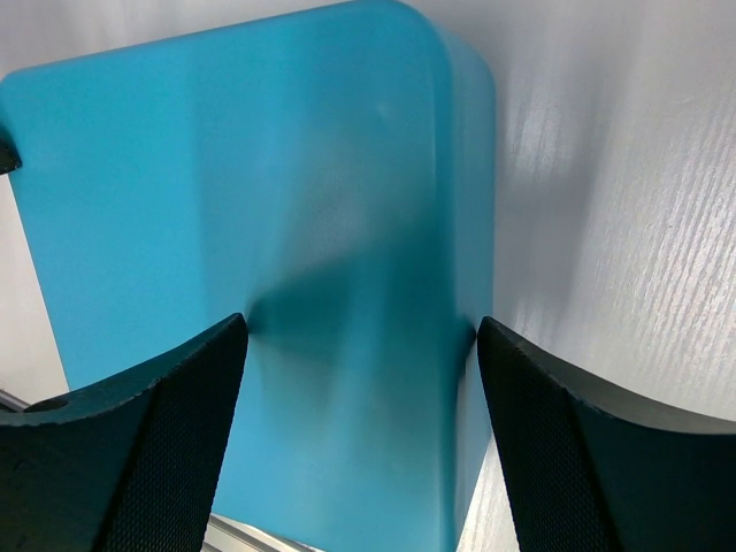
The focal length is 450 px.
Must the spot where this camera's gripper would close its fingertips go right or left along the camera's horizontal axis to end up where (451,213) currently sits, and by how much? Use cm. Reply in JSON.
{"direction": "right", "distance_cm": 2.3}

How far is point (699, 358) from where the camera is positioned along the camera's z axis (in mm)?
154

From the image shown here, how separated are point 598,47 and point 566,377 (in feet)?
0.358

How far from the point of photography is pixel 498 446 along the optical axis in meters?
0.129

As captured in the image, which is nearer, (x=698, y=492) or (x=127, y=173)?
(x=698, y=492)

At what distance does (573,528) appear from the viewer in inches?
3.27

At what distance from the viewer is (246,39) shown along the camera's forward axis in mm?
121

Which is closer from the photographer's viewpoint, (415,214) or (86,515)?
(86,515)

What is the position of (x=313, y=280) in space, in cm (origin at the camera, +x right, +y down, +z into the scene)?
(-1.7, 0.1, 13.3)

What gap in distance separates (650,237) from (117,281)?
192 millimetres

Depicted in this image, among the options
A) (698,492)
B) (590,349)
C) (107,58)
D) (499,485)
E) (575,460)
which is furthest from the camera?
(499,485)

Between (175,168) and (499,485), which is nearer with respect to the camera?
(175,168)

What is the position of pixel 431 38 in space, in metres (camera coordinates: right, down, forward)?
(0.014, -0.055, 0.104)

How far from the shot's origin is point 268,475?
0.540 feet

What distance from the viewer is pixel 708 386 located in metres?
0.155

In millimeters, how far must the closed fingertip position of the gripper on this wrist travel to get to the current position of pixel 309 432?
39

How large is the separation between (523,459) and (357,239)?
0.070 m

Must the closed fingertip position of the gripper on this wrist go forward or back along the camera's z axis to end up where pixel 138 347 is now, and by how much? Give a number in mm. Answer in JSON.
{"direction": "forward", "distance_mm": 27}

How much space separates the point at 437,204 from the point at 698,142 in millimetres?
91

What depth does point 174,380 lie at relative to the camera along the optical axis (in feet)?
0.316

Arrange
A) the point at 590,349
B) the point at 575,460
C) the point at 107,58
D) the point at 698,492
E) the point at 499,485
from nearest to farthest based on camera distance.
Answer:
the point at 698,492 → the point at 575,460 → the point at 107,58 → the point at 590,349 → the point at 499,485

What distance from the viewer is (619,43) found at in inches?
5.45

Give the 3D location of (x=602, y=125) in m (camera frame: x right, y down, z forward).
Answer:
(0.076, -0.049, 0.147)

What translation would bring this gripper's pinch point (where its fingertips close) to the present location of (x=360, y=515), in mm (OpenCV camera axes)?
(0, 63, 2)

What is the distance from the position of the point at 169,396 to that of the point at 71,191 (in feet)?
0.379

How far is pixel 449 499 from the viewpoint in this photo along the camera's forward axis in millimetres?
136

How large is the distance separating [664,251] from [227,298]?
0.482ft
